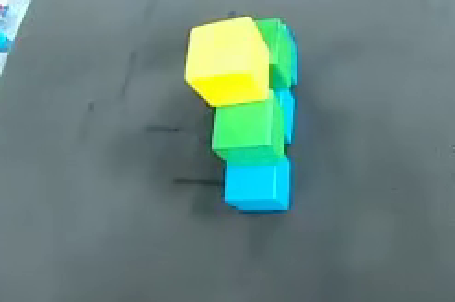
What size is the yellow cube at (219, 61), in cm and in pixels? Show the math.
Physical span: about 3.7 cm
Opposite edges: (186, 61), (268, 61)
Span in the image = 268 - 186 = 82 px
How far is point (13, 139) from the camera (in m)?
0.33
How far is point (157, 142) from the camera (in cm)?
26.8
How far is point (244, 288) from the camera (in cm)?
23.0
